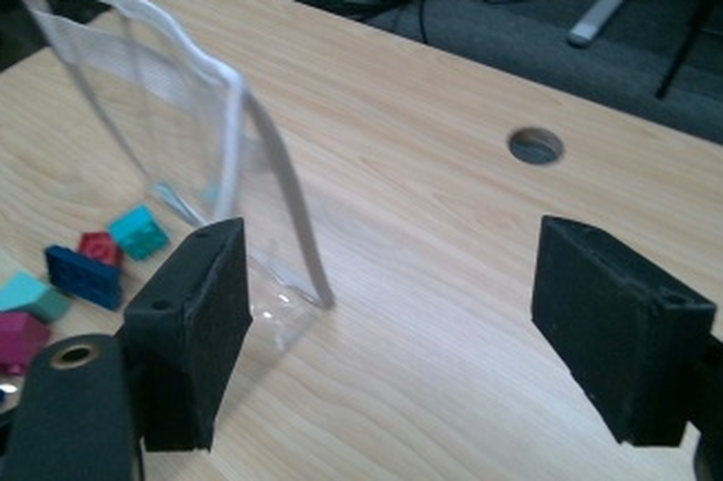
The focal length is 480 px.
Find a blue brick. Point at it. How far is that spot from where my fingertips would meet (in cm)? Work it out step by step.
Where the fingertips would meet: at (387, 243), depth: about 11.2 cm
Blue brick: at (85, 275), depth: about 34.5 cm
Forward = object depth - fingertip depth = 34.5 - 11.2 = 23.3 cm
Right of the fingertips: about -19.9 cm
Down from the fingertips: about 3.7 cm
Distance = sqrt(forward^2 + right^2 + down^2) = sqrt(23.3^2 + (-19.9)^2 + 3.7^2) = 30.9 cm
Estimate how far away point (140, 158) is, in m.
0.385
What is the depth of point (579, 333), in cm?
8.3
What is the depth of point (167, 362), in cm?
6.7
